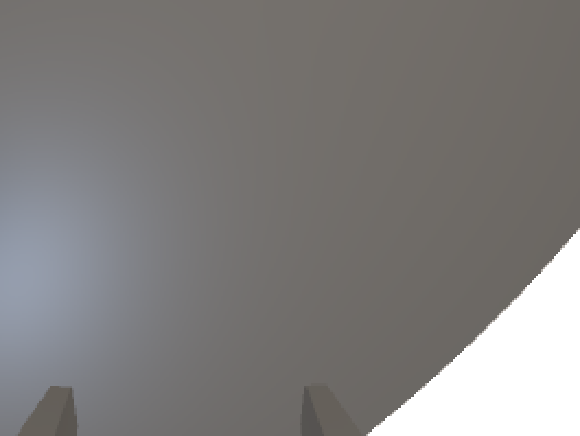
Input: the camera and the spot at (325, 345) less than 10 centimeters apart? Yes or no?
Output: no
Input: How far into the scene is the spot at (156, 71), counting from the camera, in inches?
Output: 8.8 inches
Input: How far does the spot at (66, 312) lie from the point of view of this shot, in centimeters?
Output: 25.1 centimeters
